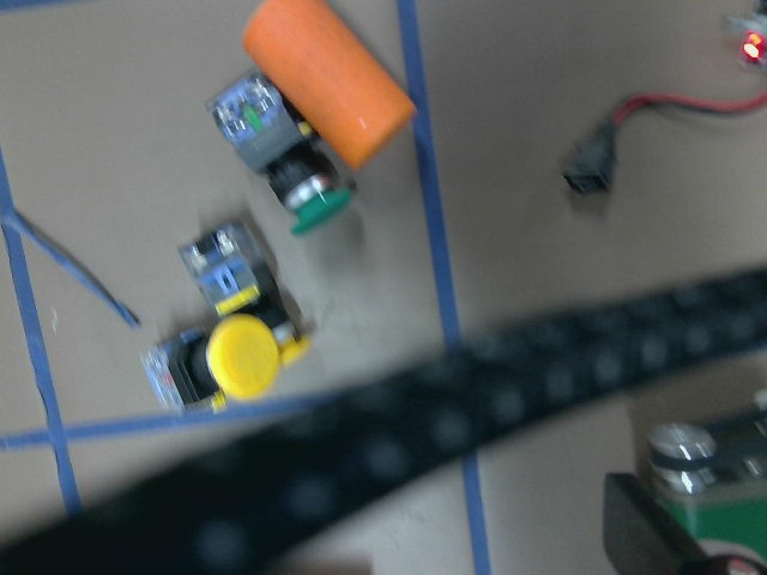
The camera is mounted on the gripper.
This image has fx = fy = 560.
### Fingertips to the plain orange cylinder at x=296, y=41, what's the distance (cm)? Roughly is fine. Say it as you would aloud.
twenty-one centimetres

